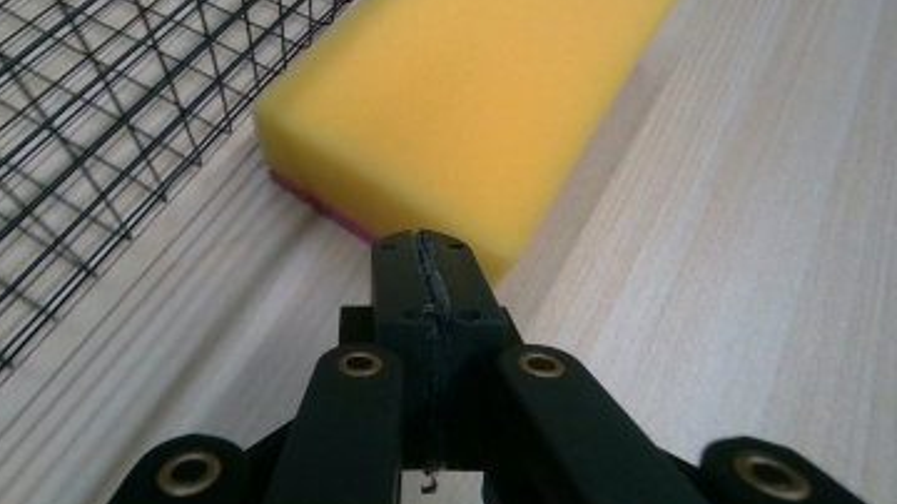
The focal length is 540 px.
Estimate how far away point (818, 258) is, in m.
0.149
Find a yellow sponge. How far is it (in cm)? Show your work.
Location: (424, 121)
Edges: (354, 8), (582, 146)
Apparent size = sqrt((582 - 354)**2 + (146 - 8)**2) = 267 px
Real size ~ 6.7 cm
Distance from the camera = focal length * real size / apparent size = 540 * 6.7 / 267 = 13.6 cm
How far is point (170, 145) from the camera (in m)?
0.154
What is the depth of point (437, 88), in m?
0.127
